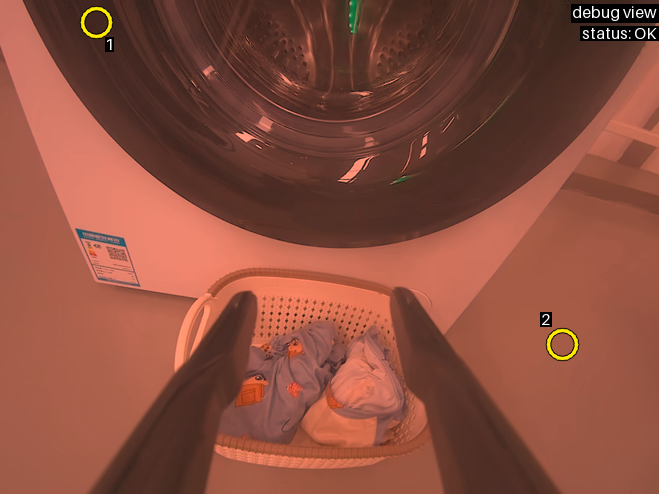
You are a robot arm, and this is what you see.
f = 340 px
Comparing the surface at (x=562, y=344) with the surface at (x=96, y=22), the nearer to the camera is the surface at (x=96, y=22).
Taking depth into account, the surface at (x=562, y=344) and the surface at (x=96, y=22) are 839 mm apart.
